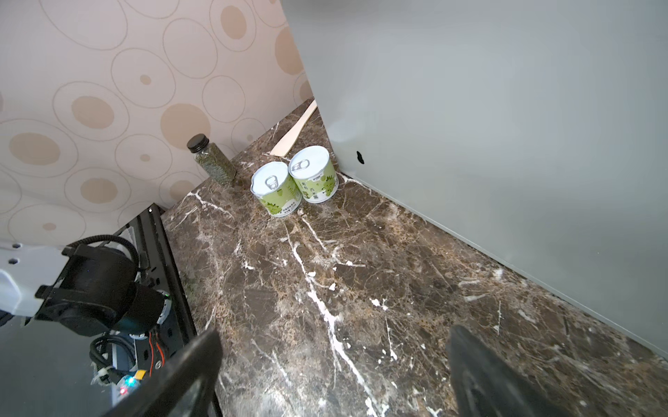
[request] Determine the axial distance between the fingertips and the green can @ (277, 193). No need to be exact.
[reply] 30 cm.
[request] Determine the axial distance between the fingertips and the marble. No need to be exact.
[reply] 18 cm.
[request] The green can @ (277, 193) sideways from the fingers: how far? No need to be exact.
[reply] 9 cm to the left.
